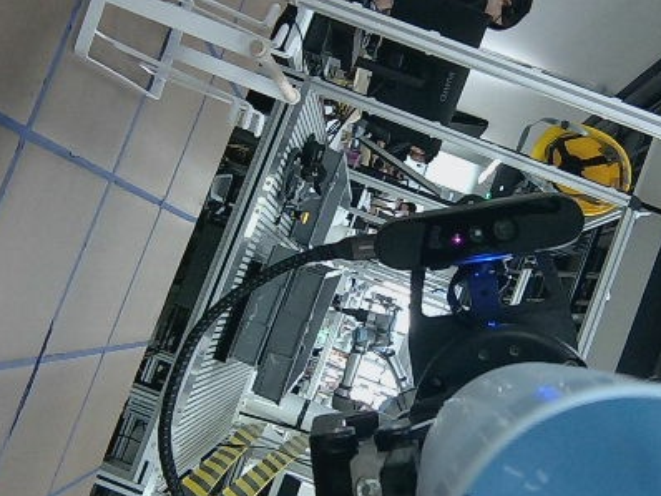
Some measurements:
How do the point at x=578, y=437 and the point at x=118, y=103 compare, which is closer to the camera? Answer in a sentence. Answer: That's the point at x=578, y=437.
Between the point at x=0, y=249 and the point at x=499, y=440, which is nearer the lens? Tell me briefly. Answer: The point at x=499, y=440.
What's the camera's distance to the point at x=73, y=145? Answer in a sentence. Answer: It's about 32.8 inches away.
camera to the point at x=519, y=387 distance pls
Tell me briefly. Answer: Roughly 6.9 inches.
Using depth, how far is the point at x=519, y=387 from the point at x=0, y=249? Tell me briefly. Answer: Approximately 27.1 inches.
